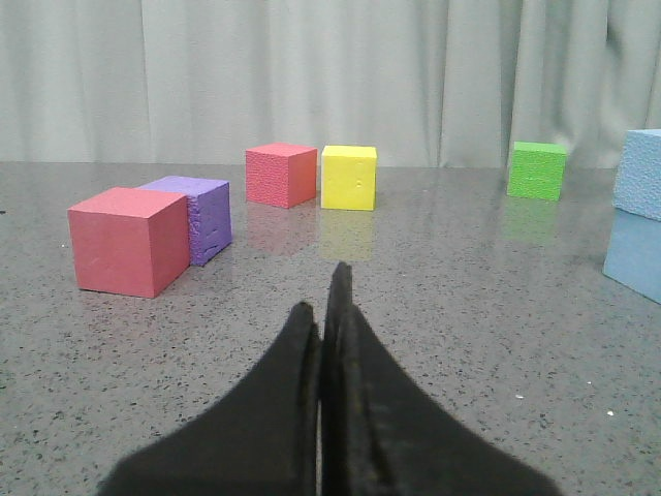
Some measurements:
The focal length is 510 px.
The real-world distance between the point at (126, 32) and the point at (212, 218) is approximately 43.2cm.
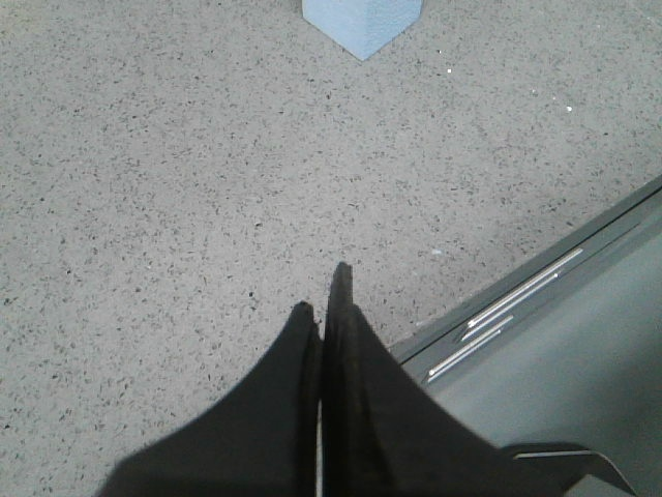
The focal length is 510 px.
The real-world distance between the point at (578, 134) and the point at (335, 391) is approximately 29.3cm.
